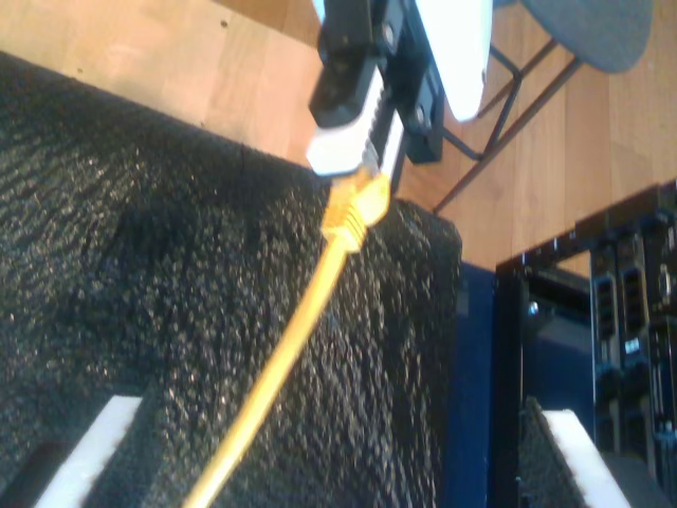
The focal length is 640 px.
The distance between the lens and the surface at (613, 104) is two hundred thirty-six centimetres.
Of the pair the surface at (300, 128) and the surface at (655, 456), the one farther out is the surface at (300, 128).
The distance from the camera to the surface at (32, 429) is forty-one centimetres.
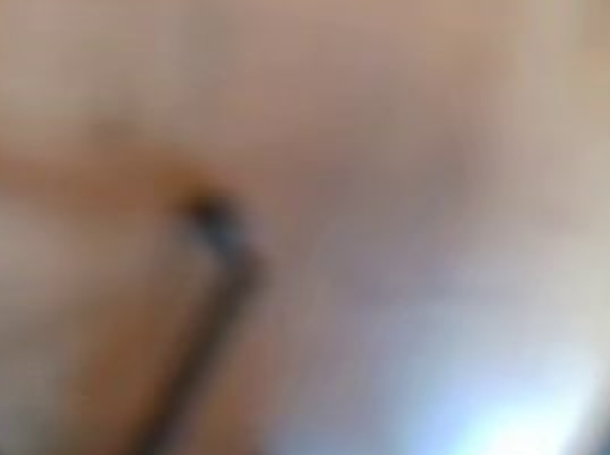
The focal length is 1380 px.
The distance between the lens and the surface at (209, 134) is thirty-three centimetres.
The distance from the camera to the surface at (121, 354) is thirty-seven centimetres.
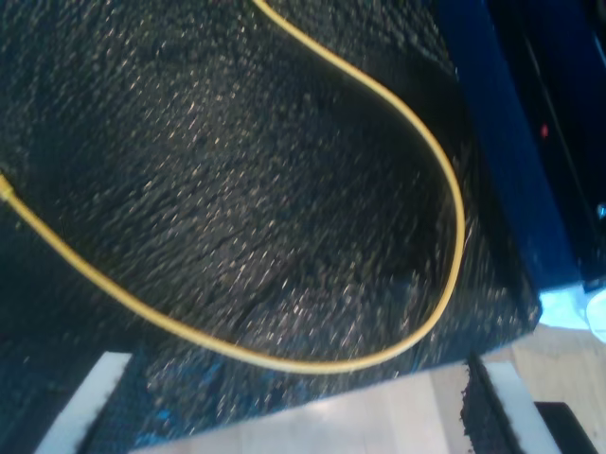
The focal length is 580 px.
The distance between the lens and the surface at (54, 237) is forty-five centimetres.
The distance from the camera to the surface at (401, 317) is forty-six centimetres.
